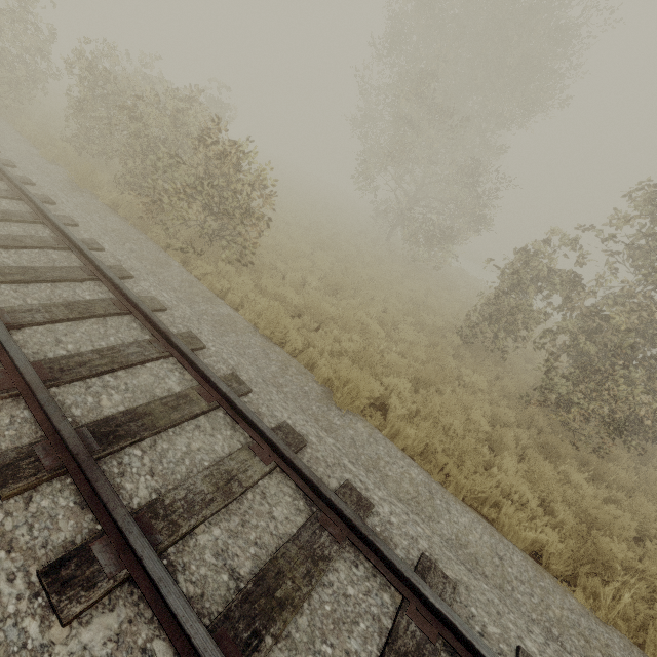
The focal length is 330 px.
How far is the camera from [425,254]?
58.6 ft

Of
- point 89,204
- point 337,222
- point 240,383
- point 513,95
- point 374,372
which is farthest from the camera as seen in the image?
point 337,222

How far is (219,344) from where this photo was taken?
16.9 feet

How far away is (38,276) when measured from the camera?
4.63m

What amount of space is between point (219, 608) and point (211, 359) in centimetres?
294

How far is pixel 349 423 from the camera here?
4.99 metres

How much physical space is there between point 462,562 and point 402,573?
3.79ft

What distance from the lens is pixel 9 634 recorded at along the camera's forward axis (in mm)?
1930

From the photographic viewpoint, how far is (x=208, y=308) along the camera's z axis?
6.14 meters

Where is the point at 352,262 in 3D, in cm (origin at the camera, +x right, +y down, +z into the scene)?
(104, -286, 1420)

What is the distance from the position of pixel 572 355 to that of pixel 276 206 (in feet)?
48.2

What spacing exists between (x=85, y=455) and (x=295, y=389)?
285 centimetres

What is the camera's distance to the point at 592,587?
4547 millimetres

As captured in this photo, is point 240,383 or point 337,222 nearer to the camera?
point 240,383

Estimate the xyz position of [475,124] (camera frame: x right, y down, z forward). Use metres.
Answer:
(9.01, -12.46, 20.09)

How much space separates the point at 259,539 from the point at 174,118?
1212 centimetres

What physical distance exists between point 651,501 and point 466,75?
19737mm

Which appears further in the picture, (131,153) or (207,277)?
(131,153)

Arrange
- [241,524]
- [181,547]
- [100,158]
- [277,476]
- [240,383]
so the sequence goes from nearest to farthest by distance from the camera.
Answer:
[181,547] → [241,524] → [277,476] → [240,383] → [100,158]

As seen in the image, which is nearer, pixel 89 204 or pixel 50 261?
pixel 50 261

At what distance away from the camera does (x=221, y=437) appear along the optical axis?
366 centimetres

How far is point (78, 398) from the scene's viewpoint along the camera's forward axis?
11.0 feet

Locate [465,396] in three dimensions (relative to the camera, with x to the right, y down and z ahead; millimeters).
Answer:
(3326, 1657, 7973)
